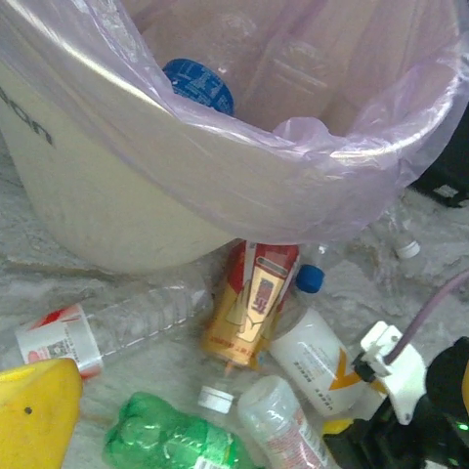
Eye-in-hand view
**Right or left: which way to slide the gripper toward the green bottle? Use a full sentence.**
Compared with the jaws, the green bottle is off to the left.

**In this image, is the white cap at 213,400 less than 61cm from the tips of the fingers? Yes or no?**
yes

**how far ahead along the gripper direction is the green bottle
Use a full sentence.**
Only counting the approach direction, the green bottle is forward of the fingertip plane by 13.5cm.

